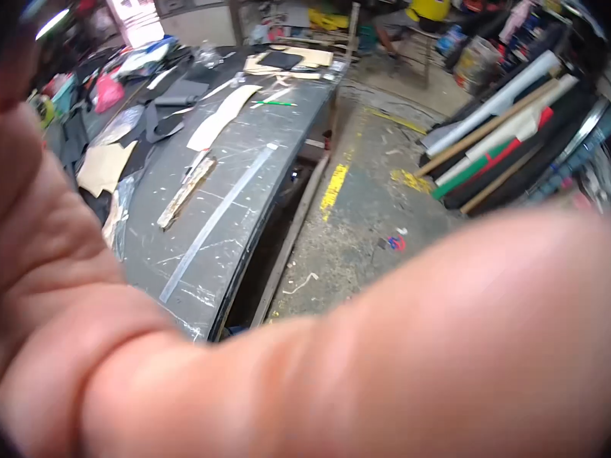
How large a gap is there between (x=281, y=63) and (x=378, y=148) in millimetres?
1152

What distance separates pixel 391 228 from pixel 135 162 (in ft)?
5.161

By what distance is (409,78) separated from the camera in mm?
1755

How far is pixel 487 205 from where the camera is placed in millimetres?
1358

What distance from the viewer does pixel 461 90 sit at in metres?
1.674

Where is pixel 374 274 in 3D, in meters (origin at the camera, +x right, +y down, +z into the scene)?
(0.446, 0.292, 1.453)

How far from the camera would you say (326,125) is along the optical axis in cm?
143.9

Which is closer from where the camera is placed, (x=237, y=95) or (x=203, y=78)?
(x=237, y=95)

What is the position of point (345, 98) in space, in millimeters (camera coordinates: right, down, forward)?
(371, -1238, 1957)

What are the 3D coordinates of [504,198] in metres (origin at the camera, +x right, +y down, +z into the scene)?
(1.475, -0.253, 1.272)

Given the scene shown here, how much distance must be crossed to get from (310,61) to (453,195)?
4.609 feet

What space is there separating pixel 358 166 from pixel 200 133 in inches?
49.19

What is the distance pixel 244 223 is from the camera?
0.632m

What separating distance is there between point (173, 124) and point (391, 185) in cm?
148.0

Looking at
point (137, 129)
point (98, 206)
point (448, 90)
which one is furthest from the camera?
point (448, 90)

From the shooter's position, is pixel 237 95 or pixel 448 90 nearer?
pixel 237 95

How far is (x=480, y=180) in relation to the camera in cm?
135.4

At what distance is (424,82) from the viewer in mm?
1705

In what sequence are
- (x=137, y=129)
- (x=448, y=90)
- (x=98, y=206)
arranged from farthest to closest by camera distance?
(x=448, y=90)
(x=137, y=129)
(x=98, y=206)

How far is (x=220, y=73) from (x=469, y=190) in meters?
1.774

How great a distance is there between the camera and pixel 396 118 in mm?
1839

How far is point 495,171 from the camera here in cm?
124.1
